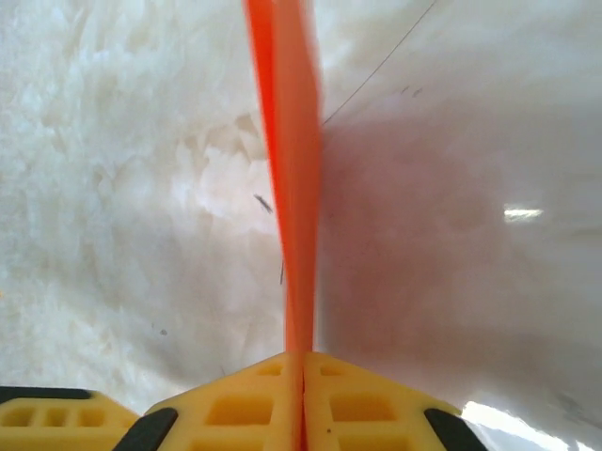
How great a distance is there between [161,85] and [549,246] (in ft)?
0.601

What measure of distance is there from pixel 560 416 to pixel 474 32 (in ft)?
0.350

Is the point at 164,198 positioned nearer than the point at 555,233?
No

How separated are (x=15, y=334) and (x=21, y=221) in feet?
0.369

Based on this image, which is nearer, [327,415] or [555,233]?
[327,415]

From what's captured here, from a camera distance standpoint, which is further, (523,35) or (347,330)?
(347,330)

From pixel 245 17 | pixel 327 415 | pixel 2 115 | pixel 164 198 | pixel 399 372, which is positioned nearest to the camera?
pixel 327 415

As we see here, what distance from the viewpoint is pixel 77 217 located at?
254 millimetres

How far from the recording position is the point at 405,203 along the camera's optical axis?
0.385ft

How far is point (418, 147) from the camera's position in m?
0.114

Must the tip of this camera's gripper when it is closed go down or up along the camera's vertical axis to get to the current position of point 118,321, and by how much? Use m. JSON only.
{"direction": "down", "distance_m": 0.022}

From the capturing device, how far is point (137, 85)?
201mm

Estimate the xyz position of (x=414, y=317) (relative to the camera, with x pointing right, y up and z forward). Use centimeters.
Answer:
(3.6, -2.8, 11.7)

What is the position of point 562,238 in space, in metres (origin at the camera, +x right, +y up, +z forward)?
(0.067, -0.002, 0.094)

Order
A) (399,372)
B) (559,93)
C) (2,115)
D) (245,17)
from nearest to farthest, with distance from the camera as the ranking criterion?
(559,93) → (399,372) → (245,17) → (2,115)

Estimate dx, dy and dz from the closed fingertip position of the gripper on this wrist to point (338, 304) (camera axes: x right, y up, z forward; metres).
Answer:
(0.013, 0.008, 0.041)

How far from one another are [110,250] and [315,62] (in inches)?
6.81

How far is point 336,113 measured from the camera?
0.130 meters

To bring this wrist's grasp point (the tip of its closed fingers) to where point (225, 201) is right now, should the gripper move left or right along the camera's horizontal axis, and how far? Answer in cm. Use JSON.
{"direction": "left", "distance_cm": 3.5}

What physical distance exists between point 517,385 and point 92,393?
15.5cm

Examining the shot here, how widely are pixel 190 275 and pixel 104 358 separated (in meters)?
0.113

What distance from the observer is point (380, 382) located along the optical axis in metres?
0.072

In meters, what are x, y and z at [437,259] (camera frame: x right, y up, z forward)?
(0.042, -0.009, 0.112)

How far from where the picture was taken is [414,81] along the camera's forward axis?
0.373 feet

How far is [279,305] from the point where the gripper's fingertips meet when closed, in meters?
0.058

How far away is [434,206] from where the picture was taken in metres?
0.112

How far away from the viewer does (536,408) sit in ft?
0.323
